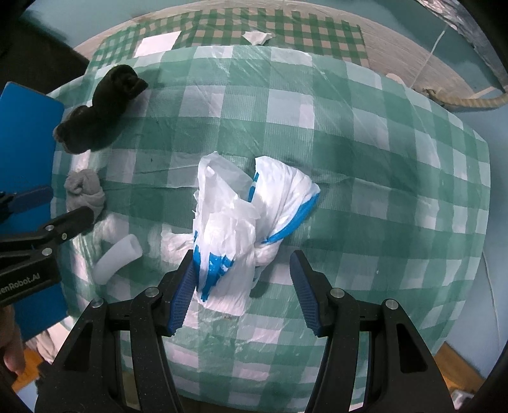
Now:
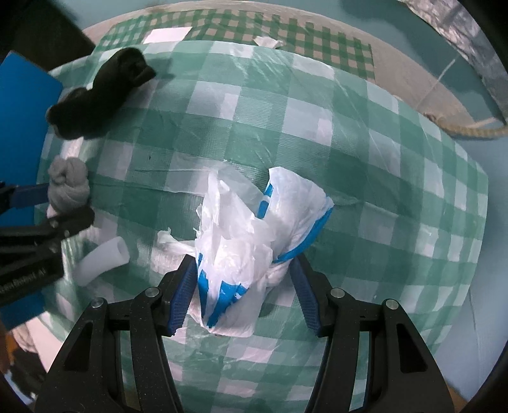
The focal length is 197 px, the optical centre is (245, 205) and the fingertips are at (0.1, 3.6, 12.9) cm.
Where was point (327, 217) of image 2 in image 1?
[313, 201]
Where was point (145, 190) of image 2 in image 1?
[151, 189]
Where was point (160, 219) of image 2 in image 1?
[166, 213]
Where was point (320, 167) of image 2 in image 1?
[306, 150]
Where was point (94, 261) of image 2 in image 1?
[110, 260]
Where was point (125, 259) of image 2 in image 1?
[139, 253]
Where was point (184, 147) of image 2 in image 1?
[181, 147]
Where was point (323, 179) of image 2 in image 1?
[309, 160]
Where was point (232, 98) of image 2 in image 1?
[219, 97]
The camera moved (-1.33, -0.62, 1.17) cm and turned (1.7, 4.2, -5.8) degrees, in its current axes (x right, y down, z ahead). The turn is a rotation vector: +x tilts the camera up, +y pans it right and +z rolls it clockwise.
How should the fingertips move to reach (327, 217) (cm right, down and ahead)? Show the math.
Same point in image 1: (313, 201)
Lens distortion: small
With the camera's turn undone = (313, 201) rotated by (-1.7, -4.2, 5.8) degrees = (297, 213)
Shift in x = 297 - 327 = -30 px
Pixels from centre = 297 - 245 = 52 px
Depth = (focal length * move right - pixels from centre * move ahead) / shift = (197 * (-1.33) - 52 * 1.17) / (-30) = (-262.01 - 60.84) / (-30) = -322.85 / (-30) = 10.8 cm
Right of the camera ~ 4.8 cm
Down from the camera ~ 0.7 cm
From the fingertips = (right, down, depth) - fingertips = (4.8, 0.7, 10.8) - (0.1, 3.6, 12.9) = (4.7, -2.9, -2.1) cm
Is that point where the fingertips would close? no
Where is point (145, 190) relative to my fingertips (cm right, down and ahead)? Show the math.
Same point in image 1: (151, 189)
Lens distortion: small
With the camera's turn undone = (151, 189) rotated by (-1.7, -4.2, 5.8) degrees = (135, 184)
Shift in x = 135 - 145 = -10 px
Pixels from centre = 135 - 245 = -110 px
Depth = (focal length * move right - pixels from centre * move ahead) / shift = (197 * (-1.33) - (-110) * 1.17) / (-10) = (-262.01 - (-128.7)) / (-10) = -133.31 / (-10) = 13.3 cm
Right of the camera ~ -7.5 cm
Down from the camera ~ -1.1 cm
From the fingertips = (right, down, depth) - fingertips = (-7.5, -1.1, 13.3) - (0.1, 3.6, 12.9) = (-7.6, -4.7, 0.4) cm
Is that point where the fingertips would close? no
